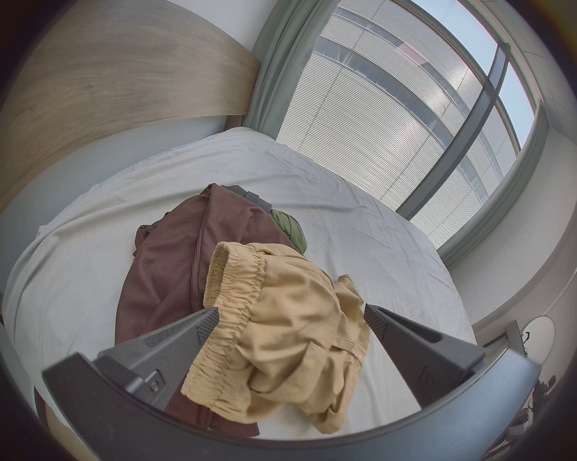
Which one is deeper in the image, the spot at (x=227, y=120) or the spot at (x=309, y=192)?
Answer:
the spot at (x=227, y=120)
